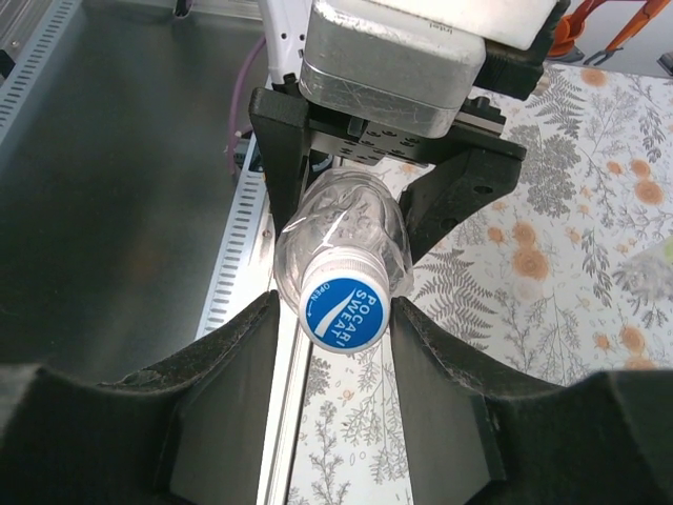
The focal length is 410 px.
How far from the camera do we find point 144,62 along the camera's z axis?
633 millimetres

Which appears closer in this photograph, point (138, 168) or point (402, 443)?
point (402, 443)

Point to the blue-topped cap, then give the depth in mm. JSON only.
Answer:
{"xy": [345, 306], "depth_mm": 129}

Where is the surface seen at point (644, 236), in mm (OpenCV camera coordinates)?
(407, -20, 545)

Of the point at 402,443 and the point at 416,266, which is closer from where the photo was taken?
the point at 402,443

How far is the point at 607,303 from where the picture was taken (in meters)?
0.505

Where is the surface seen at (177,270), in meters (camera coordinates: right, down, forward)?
(-0.195, 0.024, 0.499)

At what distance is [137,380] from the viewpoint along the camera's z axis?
73 mm

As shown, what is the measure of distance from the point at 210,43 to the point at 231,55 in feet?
0.141

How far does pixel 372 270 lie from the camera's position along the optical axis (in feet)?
0.442

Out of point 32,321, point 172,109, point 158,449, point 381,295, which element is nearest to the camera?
point 158,449

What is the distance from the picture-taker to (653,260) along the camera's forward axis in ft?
1.675

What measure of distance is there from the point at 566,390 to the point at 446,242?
50.3 cm

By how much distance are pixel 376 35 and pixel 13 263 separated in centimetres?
57.0

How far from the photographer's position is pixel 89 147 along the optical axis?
1.856 ft

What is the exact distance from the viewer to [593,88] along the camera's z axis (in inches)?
25.59

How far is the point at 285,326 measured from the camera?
47.8 centimetres

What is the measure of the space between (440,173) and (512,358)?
365 millimetres
